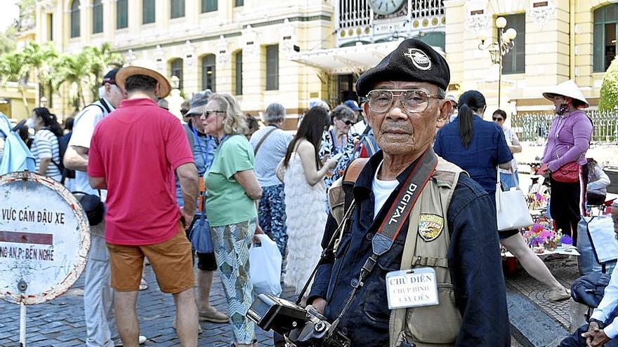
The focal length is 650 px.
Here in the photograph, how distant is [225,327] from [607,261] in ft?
10.4

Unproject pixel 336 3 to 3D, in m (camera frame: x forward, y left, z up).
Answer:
(29.98, -1.25, 7.89)

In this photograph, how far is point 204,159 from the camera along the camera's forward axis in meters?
6.96

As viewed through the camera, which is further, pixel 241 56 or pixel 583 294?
pixel 241 56

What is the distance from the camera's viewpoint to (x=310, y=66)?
29750 mm

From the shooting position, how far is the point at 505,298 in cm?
197

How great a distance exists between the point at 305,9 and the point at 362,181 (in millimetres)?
28871

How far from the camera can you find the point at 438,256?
6.60ft

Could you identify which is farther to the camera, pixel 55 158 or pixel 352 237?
pixel 55 158

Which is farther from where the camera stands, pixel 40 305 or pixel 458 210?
pixel 40 305

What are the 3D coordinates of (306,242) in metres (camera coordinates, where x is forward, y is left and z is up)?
(6.73, 0.03, -0.72)

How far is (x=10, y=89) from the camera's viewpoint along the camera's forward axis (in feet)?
155

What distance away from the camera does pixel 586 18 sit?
2314 centimetres

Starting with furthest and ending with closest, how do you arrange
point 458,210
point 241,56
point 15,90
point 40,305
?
point 15,90
point 241,56
point 40,305
point 458,210

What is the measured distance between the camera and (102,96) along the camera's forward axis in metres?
5.23

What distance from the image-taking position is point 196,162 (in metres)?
6.97

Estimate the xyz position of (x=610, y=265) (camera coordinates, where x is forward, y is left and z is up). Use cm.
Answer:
(459, -214, -65)

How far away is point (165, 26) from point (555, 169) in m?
32.4

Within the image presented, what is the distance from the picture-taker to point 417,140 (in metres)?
2.20

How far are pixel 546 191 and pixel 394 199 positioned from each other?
9.89 metres

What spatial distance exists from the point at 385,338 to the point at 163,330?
3.97m

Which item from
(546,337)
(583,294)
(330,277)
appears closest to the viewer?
(330,277)

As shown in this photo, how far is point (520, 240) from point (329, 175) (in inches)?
95.2
